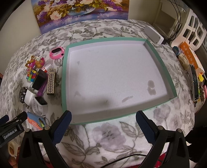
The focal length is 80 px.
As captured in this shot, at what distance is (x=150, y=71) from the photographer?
205 millimetres

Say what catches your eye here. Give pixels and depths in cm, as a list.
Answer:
- teal tray (160,62): 19.8 cm

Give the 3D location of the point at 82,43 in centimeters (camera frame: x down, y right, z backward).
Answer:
(-14.5, -6.6, -21.6)

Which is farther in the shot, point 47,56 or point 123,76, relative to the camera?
point 47,56

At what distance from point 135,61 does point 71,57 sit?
20.1 centimetres

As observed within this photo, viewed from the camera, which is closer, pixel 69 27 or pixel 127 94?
pixel 127 94

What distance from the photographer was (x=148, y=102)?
0.574ft

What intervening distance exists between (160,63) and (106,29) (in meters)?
0.26

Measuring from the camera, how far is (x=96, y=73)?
20.3cm

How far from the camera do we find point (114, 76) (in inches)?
7.85

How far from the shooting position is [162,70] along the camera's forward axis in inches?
7.79

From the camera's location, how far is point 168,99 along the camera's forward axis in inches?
6.85

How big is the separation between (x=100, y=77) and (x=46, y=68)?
7.13 inches

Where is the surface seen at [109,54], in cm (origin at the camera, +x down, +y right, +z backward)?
(-10.4, 2.0, -22.5)

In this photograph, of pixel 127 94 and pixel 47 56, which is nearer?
pixel 127 94

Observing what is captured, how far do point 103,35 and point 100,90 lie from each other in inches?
9.06

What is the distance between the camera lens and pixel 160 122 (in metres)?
0.16

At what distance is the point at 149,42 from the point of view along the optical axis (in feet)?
0.71
